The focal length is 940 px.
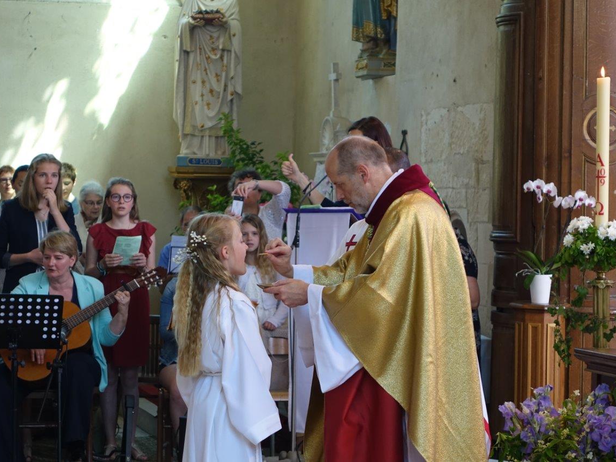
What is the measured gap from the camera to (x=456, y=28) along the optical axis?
20.9 ft

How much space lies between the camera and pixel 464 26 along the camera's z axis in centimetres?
626

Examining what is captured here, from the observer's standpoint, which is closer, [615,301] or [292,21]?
[615,301]

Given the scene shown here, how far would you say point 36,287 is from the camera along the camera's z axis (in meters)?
5.79

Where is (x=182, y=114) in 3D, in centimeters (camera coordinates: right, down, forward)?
(-153, -143, 1142)

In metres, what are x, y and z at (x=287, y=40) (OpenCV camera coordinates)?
(-0.27, -2.53, 12.45)

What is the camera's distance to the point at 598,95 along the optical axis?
3653 mm

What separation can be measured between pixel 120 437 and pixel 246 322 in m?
3.28

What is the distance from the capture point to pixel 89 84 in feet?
39.0

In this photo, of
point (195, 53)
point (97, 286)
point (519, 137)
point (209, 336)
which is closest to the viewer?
point (209, 336)

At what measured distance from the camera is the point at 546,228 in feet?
15.0

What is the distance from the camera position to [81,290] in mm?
5831

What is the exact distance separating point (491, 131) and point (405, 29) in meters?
1.63

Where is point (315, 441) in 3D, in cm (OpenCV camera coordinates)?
(3, 83, 367)

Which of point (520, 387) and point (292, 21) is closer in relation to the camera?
point (520, 387)

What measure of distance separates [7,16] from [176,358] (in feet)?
23.3

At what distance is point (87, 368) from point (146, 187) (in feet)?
21.6

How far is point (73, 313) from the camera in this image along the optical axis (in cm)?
569

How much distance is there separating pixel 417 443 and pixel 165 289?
3.51 meters

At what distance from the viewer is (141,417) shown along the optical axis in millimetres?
7605

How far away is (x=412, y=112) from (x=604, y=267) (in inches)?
141

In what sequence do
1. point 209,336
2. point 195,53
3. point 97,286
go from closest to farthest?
1. point 209,336
2. point 97,286
3. point 195,53

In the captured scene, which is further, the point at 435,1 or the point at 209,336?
the point at 435,1
